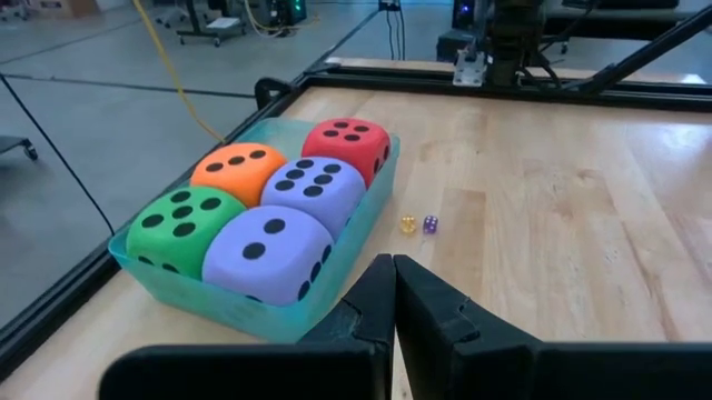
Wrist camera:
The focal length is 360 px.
- camera proximity point 389,271 vs the tray near 180,290: point 389,271
- camera proximity point 52,118 vs point 189,56: point 52,118
- camera proximity point 77,98 vs point 294,110: point 294,110
